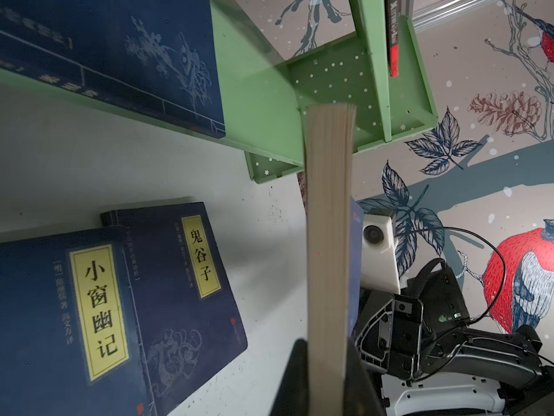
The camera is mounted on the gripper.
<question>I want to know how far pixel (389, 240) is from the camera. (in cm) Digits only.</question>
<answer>27.9</answer>
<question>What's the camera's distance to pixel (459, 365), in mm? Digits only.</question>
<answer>385</answer>
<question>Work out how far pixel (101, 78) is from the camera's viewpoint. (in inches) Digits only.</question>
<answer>6.1</answer>
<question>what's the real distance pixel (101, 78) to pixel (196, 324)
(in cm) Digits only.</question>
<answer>26.1</answer>
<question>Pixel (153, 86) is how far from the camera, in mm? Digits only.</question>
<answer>187</answer>
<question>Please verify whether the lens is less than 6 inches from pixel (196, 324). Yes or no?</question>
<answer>No</answer>
